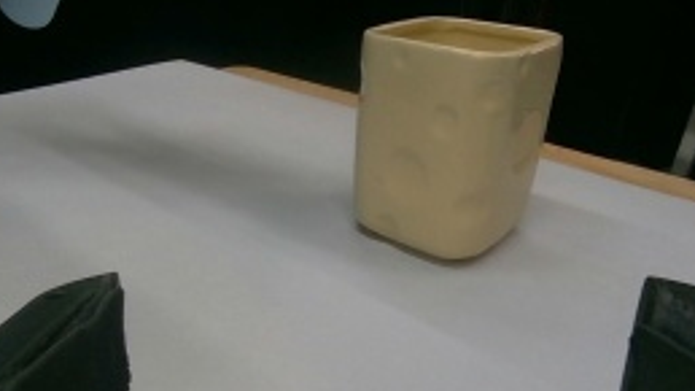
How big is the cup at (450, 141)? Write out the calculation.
True size ≈ 13.7 cm
Edges: (436, 256), (465, 21)
Size in the image = √((465 − 436)² + (256 − 21)²) = 237 px
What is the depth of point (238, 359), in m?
0.248
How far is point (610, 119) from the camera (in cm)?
163.8
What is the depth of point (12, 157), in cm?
43.7
